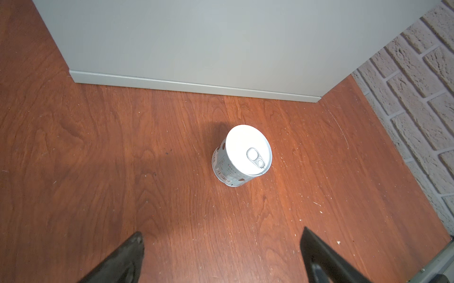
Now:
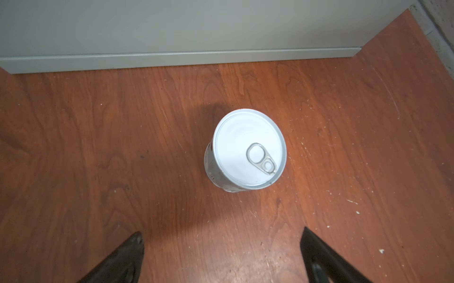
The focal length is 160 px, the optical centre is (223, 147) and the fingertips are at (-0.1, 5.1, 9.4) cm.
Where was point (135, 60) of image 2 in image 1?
[165, 85]
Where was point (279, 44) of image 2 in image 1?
[266, 87]
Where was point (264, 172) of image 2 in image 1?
[258, 166]
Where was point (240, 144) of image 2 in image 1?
[242, 146]
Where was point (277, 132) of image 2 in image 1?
[266, 143]
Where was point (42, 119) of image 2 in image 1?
[95, 117]
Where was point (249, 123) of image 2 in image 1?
[248, 133]
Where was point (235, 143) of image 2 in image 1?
[239, 145]
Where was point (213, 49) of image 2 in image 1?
[222, 85]
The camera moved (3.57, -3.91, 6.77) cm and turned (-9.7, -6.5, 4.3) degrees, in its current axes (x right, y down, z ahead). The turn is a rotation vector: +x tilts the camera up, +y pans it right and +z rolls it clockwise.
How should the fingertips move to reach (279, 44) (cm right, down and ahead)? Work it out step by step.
Same point in image 1: (266, 87)
Lens distortion: small
Without the rotation = (266, 87) rotated by (9.7, 6.5, -4.3) degrees = (285, 46)
Parallax in x = 285 - 279 = 6 px, too small to triangulate
Depth ≈ 24.4 cm
Right of the camera ≈ 8.7 cm
Down from the camera ≈ -14.8 cm
From the fingertips = (right, down, depth) - fingertips = (8.7, -14.8, 24.4) - (-0.1, 5.1, 9.4) = (8.8, -19.9, 15.0) cm
Between the fingers? no
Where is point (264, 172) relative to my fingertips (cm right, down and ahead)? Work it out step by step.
Same point in image 1: (258, 166)
Lens distortion: small
Without the rotation = (258, 166) rotated by (9.7, 6.5, -4.3) degrees = (278, 136)
Parallax in y = 136 - 172 = -36 px
Pixels from centre = 136 - 147 = -11 px
Depth = (focal length * move down - pixels from centre * move ahead) / parallax = (160 * (-3.91) - (-11) * 6.77) / (-36) = (-625.6 - (-74.47)) / (-36) = -551.13 / (-36) = 15.3 cm
Right of the camera ≈ 4.0 cm
Down from the camera ≈ 2.2 cm
From the fingertips = (right, down, depth) - fingertips = (4.0, 2.2, 15.3) - (-0.1, 5.1, 9.4) = (4.1, -2.9, 5.9) cm
Between the fingers? no
